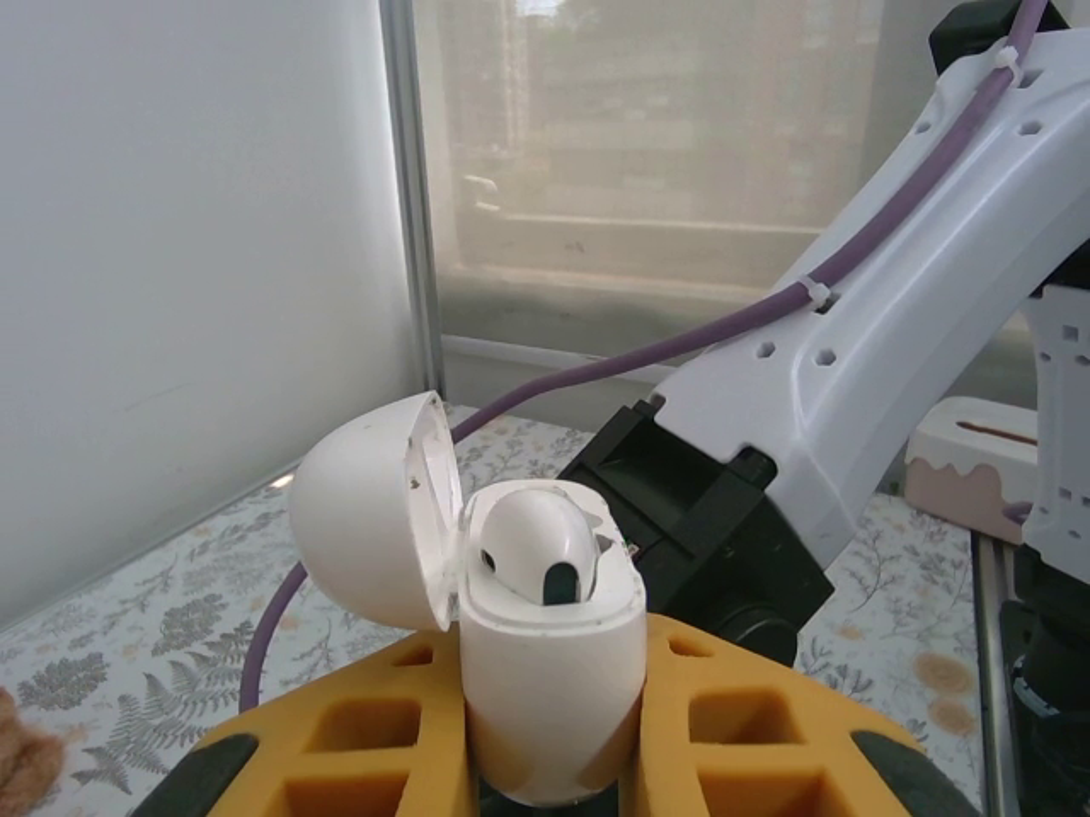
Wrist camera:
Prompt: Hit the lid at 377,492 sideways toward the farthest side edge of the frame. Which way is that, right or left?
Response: right

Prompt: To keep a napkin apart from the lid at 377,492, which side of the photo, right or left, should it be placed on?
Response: right

